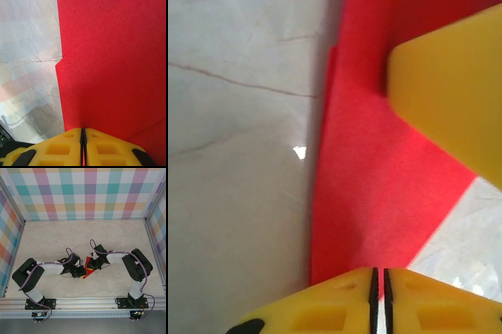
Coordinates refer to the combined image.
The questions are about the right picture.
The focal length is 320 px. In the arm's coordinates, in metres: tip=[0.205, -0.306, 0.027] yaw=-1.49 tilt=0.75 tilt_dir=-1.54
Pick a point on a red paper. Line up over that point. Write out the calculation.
Red paper: at (375, 177)
Going straight down, the gripper lands at: (355, 262)
Gap right in the picture ≈ 0.008 m
Gap up in the picture ≈ 0.028 m
Picture right, in the arm's axes = (cos(yaw), sin(yaw)) = (cos(-1.49), sin(-1.49)) = (0.081, -0.997)
Picture up, in the arm's axes = (-sin(yaw), cos(yaw)) = (0.997, 0.081)
Move = gap right * picture right + gap up * picture up = 0.008 * (0.081, -0.997) + 0.028 * (0.997, 0.081) = (0.029, -0.006) m
New position = tip + move = (0.205, -0.306) + (0.029, -0.006) = (0.234, -0.312) m
Length of the move = sqrt(0.029^2 + (-0.006)^2) = 0.030 m
Already lined up (within 0.02 m)? 0.030 >= 0.02, so no
